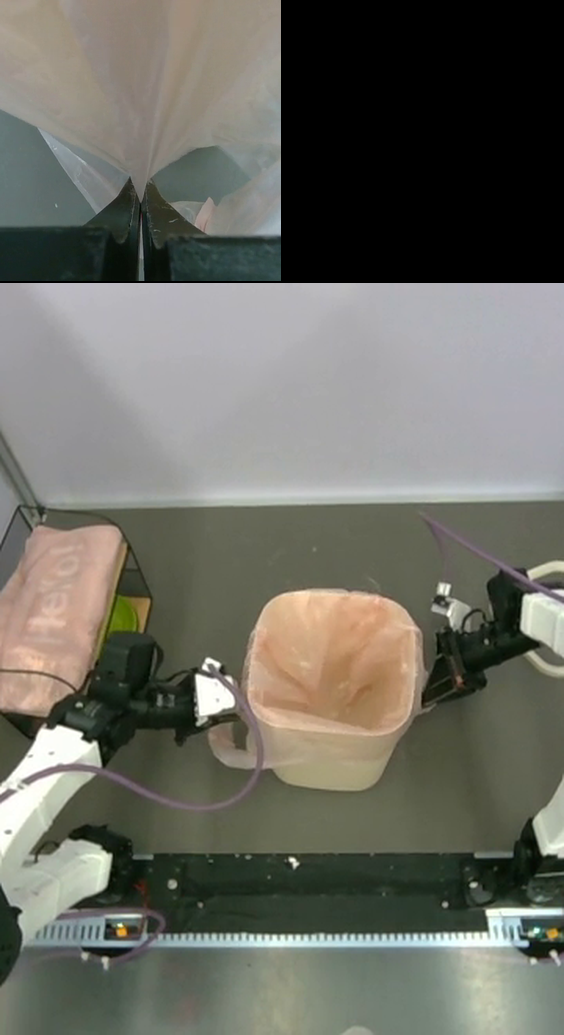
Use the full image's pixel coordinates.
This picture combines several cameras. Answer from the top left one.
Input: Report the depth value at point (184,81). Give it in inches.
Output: 10
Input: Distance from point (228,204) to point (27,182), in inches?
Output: 9
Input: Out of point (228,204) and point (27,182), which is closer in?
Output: point (228,204)
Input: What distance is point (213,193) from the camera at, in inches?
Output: 10
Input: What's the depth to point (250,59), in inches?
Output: 10
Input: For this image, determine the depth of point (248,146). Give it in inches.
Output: 10
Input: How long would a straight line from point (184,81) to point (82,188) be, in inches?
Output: 6
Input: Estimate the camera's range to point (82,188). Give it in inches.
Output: 11
